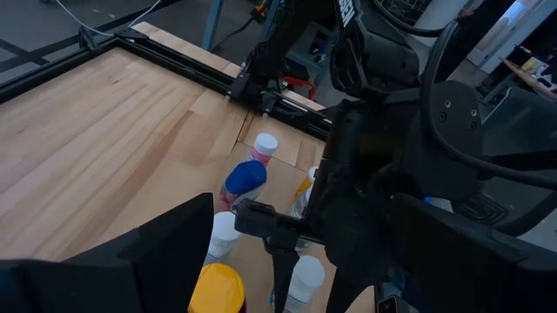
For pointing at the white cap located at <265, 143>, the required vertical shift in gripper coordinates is down.
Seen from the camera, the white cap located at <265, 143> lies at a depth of 48.1 cm.
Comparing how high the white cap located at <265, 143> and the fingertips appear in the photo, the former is higher.
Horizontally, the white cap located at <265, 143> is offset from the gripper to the left.
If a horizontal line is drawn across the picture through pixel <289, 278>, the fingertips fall above it.
